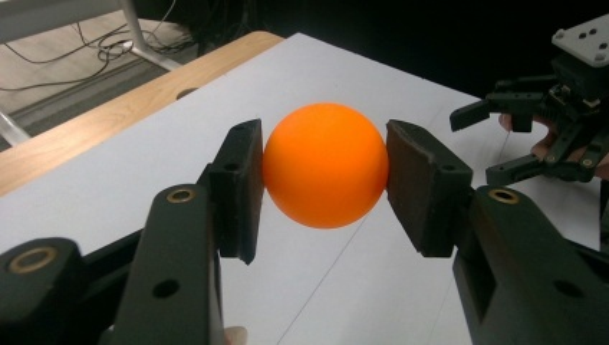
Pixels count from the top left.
Measured from the camera, the surface at (76,191) is 31.2 centimeters away.
The estimated distance from the surface at (379,314) to the surface at (35,224) is 31.7 centimeters.
As the crow flies, the surface at (45,206) to the surface at (78,203) is 3.0 centimeters.
The scene depth at the surface at (379,314) is 24.9 centimeters.
distance from the surface at (387,285) to the surface at (76,191) is roughly 31.4 centimeters
In this photo, of the surface at (387,285) and the surface at (310,58), the more distant one is the surface at (310,58).
The estimated depth of the surface at (45,206) from the camera is 29.9 centimeters.
